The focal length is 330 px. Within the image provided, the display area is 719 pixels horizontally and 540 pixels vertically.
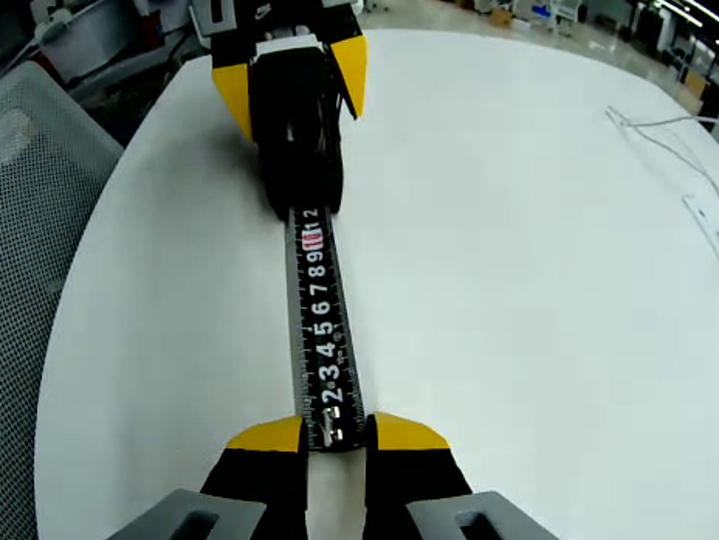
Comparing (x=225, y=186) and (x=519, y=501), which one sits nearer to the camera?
(x=519, y=501)

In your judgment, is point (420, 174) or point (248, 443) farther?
point (420, 174)

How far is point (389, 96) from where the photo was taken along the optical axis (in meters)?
0.264

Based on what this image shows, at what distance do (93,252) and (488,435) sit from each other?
0.260m

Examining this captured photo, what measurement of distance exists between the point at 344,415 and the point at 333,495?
3.7 centimetres

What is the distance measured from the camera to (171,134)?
0.833ft

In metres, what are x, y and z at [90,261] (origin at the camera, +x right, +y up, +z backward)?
(-0.184, 0.003, -0.171)

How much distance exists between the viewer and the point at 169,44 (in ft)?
2.405

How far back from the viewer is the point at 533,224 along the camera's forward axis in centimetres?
17.8

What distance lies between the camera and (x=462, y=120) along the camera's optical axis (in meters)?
0.240

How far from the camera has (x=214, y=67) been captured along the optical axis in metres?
0.152

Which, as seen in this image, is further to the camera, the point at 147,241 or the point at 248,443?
the point at 147,241

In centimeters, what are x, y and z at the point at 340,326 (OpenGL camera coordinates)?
(-0.8, -2.4, -13.8)

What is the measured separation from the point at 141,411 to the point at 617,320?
9.95 inches

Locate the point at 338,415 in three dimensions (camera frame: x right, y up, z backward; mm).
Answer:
(-7, -54, -114)

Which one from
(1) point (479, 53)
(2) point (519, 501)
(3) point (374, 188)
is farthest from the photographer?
(1) point (479, 53)

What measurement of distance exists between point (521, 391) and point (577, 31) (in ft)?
18.351

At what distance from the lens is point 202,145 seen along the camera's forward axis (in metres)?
0.236

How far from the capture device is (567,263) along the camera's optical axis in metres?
0.162

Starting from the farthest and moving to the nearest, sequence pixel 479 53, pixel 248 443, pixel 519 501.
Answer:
pixel 479 53 → pixel 519 501 → pixel 248 443

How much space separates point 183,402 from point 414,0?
5.007 meters

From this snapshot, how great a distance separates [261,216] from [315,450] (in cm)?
13.4

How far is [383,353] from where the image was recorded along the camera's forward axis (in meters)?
0.141
